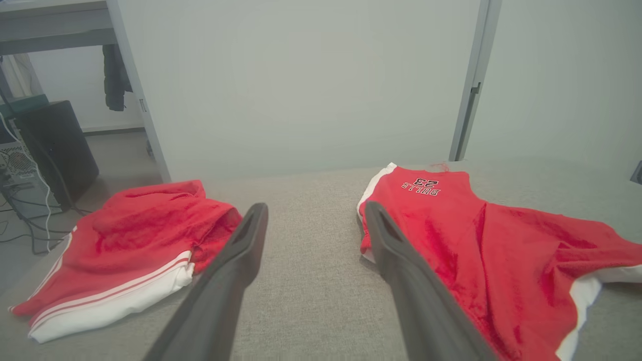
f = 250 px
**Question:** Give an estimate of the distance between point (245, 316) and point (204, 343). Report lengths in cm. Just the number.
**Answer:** 18.8

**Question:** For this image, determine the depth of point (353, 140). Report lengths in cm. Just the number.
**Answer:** 78.6

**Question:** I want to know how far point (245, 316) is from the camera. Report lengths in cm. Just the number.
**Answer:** 22.2

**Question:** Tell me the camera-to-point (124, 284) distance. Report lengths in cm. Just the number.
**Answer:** 23.9

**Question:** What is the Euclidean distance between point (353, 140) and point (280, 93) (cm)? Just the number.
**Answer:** 26.1

